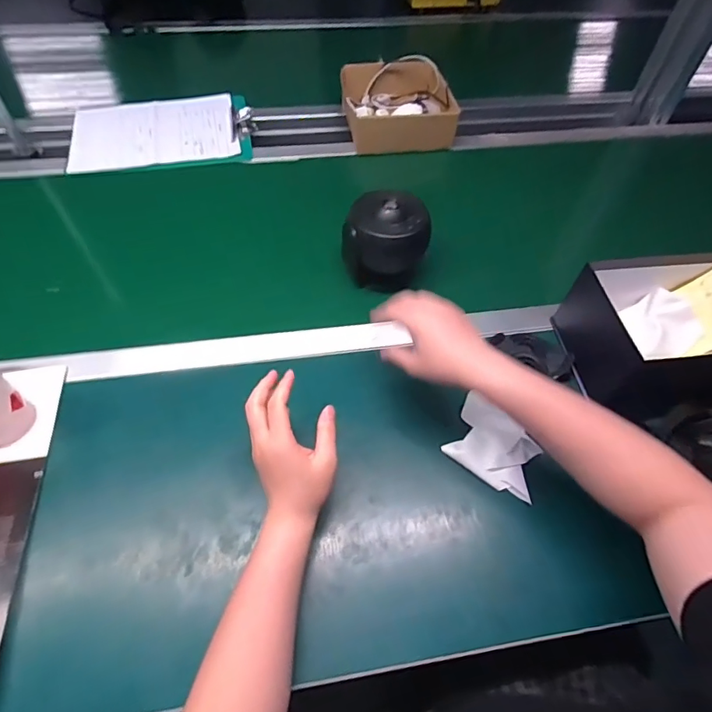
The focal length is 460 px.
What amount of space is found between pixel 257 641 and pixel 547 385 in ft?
1.10

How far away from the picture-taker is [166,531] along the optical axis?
1.523ft

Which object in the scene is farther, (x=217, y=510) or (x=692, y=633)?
(x=692, y=633)

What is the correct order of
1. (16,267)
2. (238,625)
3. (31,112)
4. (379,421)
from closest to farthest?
(238,625) → (379,421) → (31,112) → (16,267)

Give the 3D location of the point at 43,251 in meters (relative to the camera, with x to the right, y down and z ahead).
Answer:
(-0.741, -0.248, 1.085)

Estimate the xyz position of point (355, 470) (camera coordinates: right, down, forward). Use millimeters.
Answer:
(0, 128, 513)

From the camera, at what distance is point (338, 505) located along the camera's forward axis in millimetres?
491

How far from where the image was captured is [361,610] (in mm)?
437

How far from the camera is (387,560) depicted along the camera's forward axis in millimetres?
458

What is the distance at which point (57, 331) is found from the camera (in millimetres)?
1138

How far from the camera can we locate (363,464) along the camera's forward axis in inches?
20.41

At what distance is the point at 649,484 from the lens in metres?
0.37

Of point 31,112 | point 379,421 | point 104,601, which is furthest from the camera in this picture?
point 31,112

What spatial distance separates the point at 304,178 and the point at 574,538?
2.328 ft

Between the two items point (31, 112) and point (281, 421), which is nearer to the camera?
point (281, 421)

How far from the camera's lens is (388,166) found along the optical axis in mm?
870

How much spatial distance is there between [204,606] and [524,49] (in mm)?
2368

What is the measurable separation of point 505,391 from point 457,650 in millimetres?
242

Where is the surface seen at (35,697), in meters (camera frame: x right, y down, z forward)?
(-0.271, 0.288, 0.386)

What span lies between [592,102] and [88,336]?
1.34 meters

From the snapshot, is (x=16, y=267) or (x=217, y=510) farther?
(x=16, y=267)

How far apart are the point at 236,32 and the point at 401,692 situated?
1466 mm

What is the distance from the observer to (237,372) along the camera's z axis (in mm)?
573
